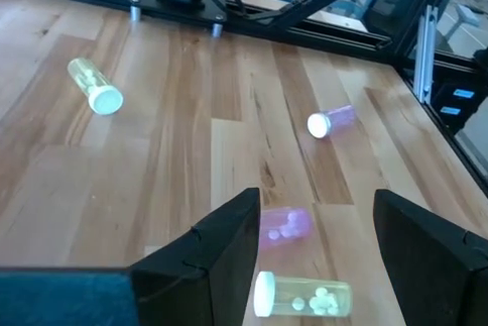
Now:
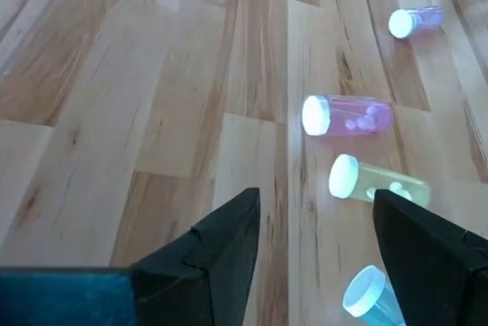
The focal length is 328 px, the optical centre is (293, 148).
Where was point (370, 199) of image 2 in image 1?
[295, 310]
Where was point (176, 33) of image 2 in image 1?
[100, 172]
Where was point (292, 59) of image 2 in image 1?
[216, 177]
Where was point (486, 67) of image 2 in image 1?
[404, 149]
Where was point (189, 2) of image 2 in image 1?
[114, 139]
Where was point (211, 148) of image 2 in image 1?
hidden
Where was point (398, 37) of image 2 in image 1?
[318, 137]
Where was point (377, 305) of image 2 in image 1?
out of view
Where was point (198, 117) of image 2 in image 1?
[117, 256]
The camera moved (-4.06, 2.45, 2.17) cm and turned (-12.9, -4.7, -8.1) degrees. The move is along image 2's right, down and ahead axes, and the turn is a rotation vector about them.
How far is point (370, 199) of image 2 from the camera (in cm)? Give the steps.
Same point in image 1: (295, 310)
Lens distortion: small
With the camera's turn undone = (295, 310) rotated by (12.9, 4.7, 8.1) degrees = (305, 227)
Shift in x = 305 - 370 = -65 px
Pixels from centre = 305 - 293 = 12 px
Depth = (focal length * move right - pixels from centre * move ahead) / shift = (328 * (-4.06) - 12 * 2.17) / (-65) = (-1331.68 - 26.04) / (-65) = -1357.72 / (-65) = 20.9 cm
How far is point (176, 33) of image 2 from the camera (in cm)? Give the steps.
Same point in image 1: (100, 172)
Lens distortion: small
With the camera's turn undone = (100, 172) rotated by (12.9, 4.7, 8.1) degrees = (135, 73)
Shift in x = 135 - 176 = -41 px
Pixels from centre = 135 - 293 = -158 px
Depth = (focal length * move right - pixels from centre * move ahead) / shift = (328 * (-4.06) - (-158) * 2.17) / (-41) = (-1331.68 - (-342.86)) / (-41) = -988.82 / (-41) = 24.1 cm
